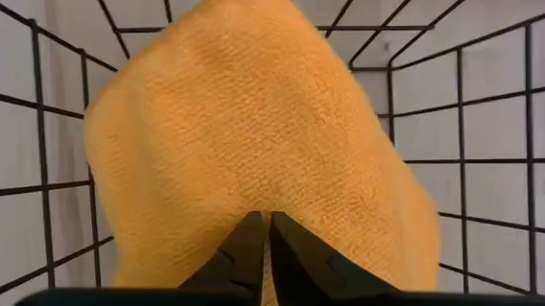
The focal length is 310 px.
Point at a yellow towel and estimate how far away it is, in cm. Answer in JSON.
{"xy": [232, 130], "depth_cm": 10.3}
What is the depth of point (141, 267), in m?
0.104
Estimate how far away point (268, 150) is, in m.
0.104
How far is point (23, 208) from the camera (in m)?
0.162
